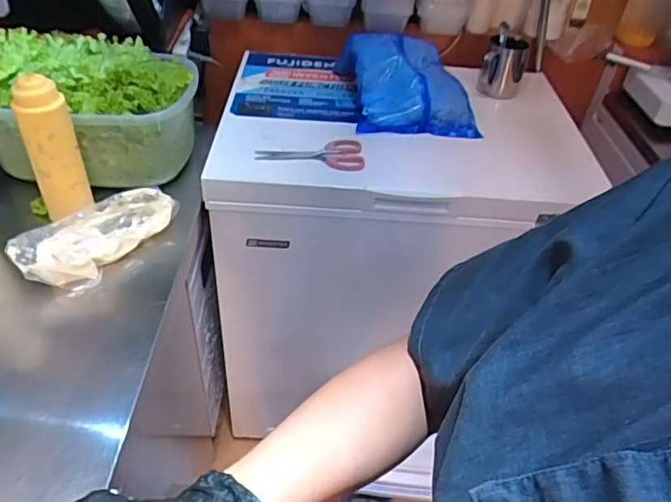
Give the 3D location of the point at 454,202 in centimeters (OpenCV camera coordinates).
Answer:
(19.3, -7.8, 88.8)

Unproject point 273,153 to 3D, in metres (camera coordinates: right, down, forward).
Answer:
(-0.105, -0.165, 0.924)

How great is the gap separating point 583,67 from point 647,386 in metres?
1.20

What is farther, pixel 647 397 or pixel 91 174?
pixel 91 174

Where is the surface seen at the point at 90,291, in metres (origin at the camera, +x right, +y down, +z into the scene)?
(-0.332, 0.054, 0.739)

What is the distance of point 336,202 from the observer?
894 mm

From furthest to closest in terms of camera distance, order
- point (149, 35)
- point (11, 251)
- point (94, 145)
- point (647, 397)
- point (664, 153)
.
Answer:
point (664, 153) > point (149, 35) > point (94, 145) > point (11, 251) > point (647, 397)

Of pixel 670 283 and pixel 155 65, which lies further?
pixel 155 65

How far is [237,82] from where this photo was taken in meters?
1.13

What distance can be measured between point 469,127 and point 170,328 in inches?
27.60

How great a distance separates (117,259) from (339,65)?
0.62 metres

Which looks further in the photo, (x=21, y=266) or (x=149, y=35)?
(x=149, y=35)

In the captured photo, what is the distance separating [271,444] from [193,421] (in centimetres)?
109.4

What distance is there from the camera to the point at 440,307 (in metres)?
0.39

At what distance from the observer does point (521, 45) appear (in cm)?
110.0

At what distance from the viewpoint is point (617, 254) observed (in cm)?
25.2

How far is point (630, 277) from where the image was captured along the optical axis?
0.25 meters

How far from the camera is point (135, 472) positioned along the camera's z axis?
1257mm

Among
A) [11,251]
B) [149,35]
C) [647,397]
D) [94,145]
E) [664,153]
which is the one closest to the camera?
[647,397]

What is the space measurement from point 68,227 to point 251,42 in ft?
2.33

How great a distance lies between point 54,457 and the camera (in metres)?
0.56

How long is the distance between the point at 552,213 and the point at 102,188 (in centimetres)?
73.8

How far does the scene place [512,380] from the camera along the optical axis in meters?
0.27
